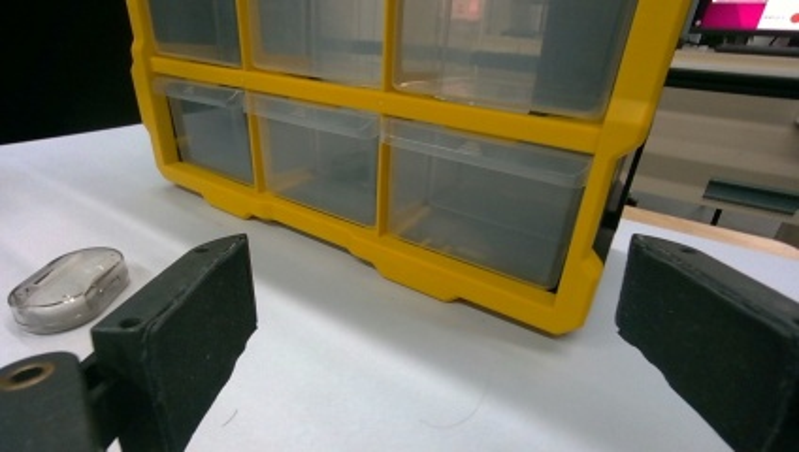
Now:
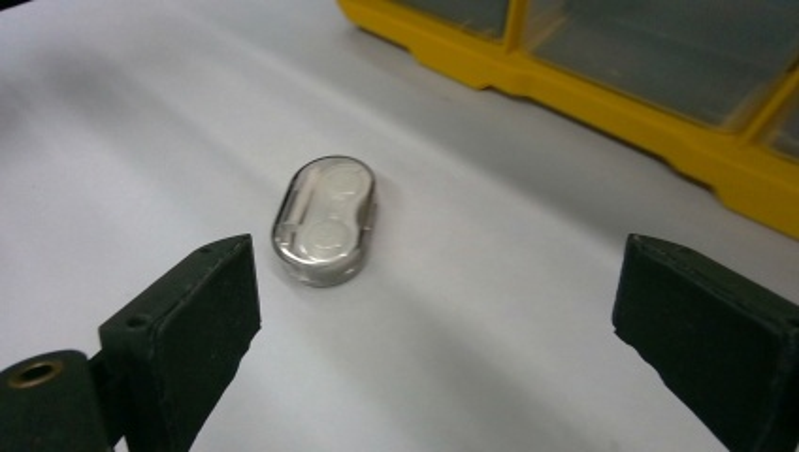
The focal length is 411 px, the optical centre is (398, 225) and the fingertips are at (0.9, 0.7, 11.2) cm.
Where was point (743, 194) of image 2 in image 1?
[386, 265]
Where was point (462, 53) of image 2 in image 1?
[231, 194]
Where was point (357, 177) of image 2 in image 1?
[109, 259]
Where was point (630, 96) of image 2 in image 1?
[326, 213]
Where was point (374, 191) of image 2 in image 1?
[117, 267]
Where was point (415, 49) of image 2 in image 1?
[205, 195]
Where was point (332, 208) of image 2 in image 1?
[78, 277]
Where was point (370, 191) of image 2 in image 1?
[113, 266]
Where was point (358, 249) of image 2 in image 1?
[86, 301]
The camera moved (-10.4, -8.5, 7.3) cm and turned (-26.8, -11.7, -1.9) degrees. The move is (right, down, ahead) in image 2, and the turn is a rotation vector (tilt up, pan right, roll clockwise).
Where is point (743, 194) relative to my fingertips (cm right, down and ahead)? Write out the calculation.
Match in image 1: (386, 265)
Lens distortion: small
Without the rotation = (386, 265) rotated by (26.8, 11.7, 1.9) degrees = (476, 65)
Disparity in x = 476 − 743 = -267 px
Pixels from centre = 476 − 398 = 78 px
Depth = (focal length × move right − pixels from centre × move ahead) ÷ disparity = (411 × (-10.4) − 78 × 7.3) ÷ (-267) = (-4274.4 − 569.4) ÷ (-267) = -4843.8 ÷ (-267) = 18.1 cm
Right of the camera ≈ 15.4 cm
Down from the camera ≈ -1.4 cm
Offset = (right, down, depth) − fingertips = (15.4, -1.4, 18.1) − (0.9, 0.7, 11.2) = (14.5, -2.1, 6.9) cm
Between the fingers? no
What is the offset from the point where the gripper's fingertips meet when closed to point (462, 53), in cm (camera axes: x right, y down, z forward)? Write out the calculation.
Match in image 1: (231, 194)
Lens distortion: small
Without the rotation = (231, 194) rotated by (26.8, 11.7, 1.9) degrees = (310, -19)
Disparity in x = 310 − 462 = -152 px
Pixels from centre = 310 − 398 = -88 px
Depth = (focal length × move right − pixels from centre × move ahead) ÷ disparity = (411 × (-10.4) − (-88) × 7.3) ÷ (-152) = (-4274.4 − (-642.4)) ÷ (-152) = -3632 ÷ (-152) = 23.9 cm
Right of the camera = (x − centre x) × depth ÷ focal length = (462 − 398) × 23.9 ÷ 411 = 3.7 cm
Down from the camera = (y − centre y) × depth ÷ focal length = (53 − 225) × 23.9 ÷ 411 = -10.0 cm
Offset = (right, down, depth) − fingertips = (3.7, -10.0, 23.9) − (0.9, 0.7, 11.2) = (2.8, -10.7, 12.7) cm
Between the fingers? no
